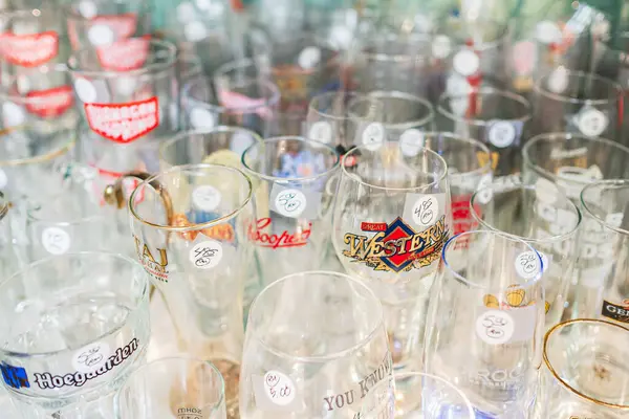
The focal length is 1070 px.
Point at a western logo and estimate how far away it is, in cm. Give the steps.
Location: (396, 245)
Edge pixels: (343, 250), (445, 242)
Apparent size = √((445 - 343)² + (250 - 242)²) = 102 px
Physical size ≈ 5.5 cm
Distance from the camera = focal length · physical size / apparent size = 1070 · 5.5 / 102 = 57.7 cm
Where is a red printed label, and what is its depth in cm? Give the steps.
Location: (123, 119)
Edge pixels: (87, 122), (158, 117)
Apparent size = √((158 - 87)² + (122 - 117)²) = 71 px
Physical size ≈ 4.8 cm
Distance from the camera = focal length · physical size / apparent size = 1070 · 4.8 / 71 = 72.3 cm
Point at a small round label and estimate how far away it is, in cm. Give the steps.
Location: (91, 357)
Edge pixels: (72, 366), (110, 348)
Apparent size = √((110 - 72)² + (366 - 348)²) = 42 px
Physical size ≈ 2.1 cm
Distance from the camera = focal length · physical size / apparent size = 1070 · 2.1 / 42 = 53.5 cm
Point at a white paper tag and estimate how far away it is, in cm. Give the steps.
Location: (495, 327)
Edge pixels: (476, 326), (515, 328)
Apparent size = √((515 - 476)² + (328 - 326)²) = 39 px
Physical size ≈ 1.9 cm
Distance from the camera = focal length · physical size / apparent size = 1070 · 1.9 / 39 = 52.1 cm
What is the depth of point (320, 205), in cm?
63.2
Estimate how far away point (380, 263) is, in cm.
58.6
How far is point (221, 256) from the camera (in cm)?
59.9
